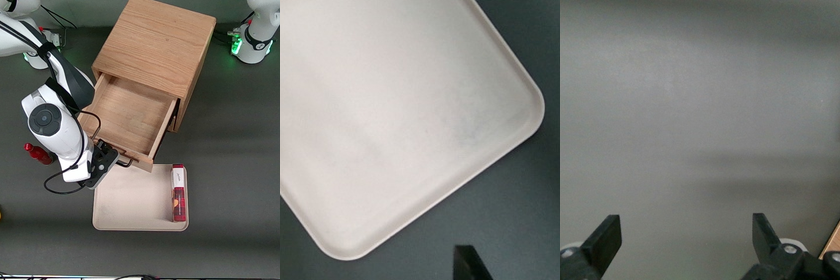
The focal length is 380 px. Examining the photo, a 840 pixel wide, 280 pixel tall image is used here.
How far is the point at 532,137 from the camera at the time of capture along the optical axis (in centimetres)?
40.5

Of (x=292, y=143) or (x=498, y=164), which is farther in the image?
(x=498, y=164)

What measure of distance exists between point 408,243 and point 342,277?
77 mm

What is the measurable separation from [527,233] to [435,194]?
0.335 feet

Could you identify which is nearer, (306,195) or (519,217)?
(306,195)

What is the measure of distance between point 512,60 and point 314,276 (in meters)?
0.296

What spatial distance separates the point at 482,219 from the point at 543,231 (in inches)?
2.44

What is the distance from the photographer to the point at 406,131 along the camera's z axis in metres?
0.389

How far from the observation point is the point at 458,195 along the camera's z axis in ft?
1.314

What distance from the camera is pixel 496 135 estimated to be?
15.73 inches

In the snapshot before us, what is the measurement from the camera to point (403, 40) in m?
0.382

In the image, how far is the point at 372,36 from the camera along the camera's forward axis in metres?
0.378

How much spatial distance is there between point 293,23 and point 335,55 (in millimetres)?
53

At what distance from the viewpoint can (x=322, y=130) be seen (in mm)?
378

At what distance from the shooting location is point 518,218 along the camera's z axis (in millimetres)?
410

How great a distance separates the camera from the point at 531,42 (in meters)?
0.398

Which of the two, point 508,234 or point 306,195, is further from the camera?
point 508,234

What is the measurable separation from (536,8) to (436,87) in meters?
0.128

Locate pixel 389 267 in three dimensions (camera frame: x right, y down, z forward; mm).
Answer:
(-32, 130, 398)

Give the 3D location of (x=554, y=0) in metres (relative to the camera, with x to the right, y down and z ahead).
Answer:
(0.133, -0.140, 0.398)

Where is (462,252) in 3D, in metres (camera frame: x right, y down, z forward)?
(0.014, 0.038, 0.135)
